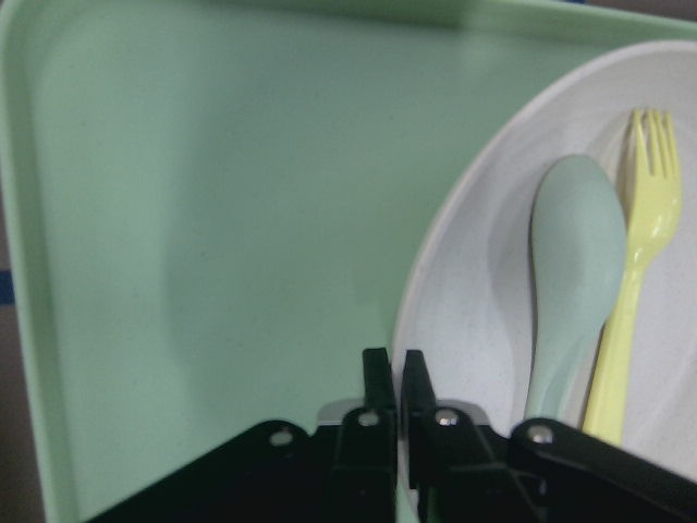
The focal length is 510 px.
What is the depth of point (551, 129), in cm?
18.4
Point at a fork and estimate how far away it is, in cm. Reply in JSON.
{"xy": [655, 204], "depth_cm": 21.3}
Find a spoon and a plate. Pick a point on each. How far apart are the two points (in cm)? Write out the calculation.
Spoon: pixel (577, 229), depth ≈ 19.0 cm
Plate: pixel (468, 305), depth ≈ 19.5 cm
Gap in the image plane ≈ 4.9 cm
Depth gap = 19.5 − 19.0 = 0.5 cm
Distance = √(gap in the image plane² + depth gap²) = √(4.9² + 0.5²) = 4.9 cm
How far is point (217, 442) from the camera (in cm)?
18.0
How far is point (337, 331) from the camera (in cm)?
19.0
